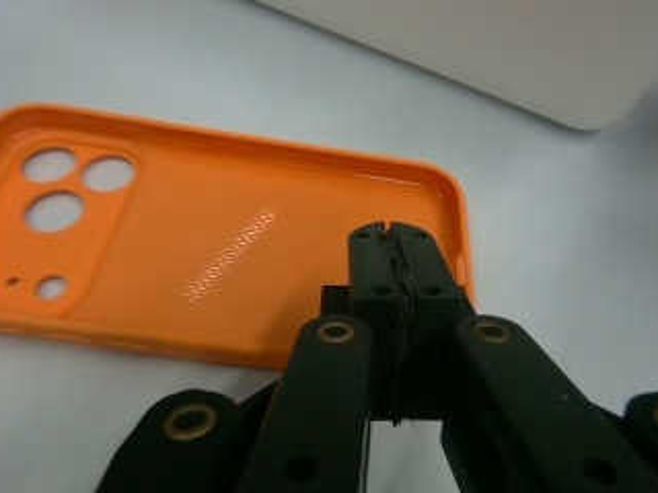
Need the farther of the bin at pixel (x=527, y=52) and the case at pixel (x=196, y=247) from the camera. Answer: The bin, by depth.
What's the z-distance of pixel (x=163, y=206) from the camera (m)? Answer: The depth is 0.145 meters.
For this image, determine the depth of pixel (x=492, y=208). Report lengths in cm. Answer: Looks like 15.9 centimeters.
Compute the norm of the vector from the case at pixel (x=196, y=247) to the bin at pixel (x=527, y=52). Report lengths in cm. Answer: That's roughly 14.1 centimeters.
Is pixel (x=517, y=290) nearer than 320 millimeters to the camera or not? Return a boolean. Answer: true
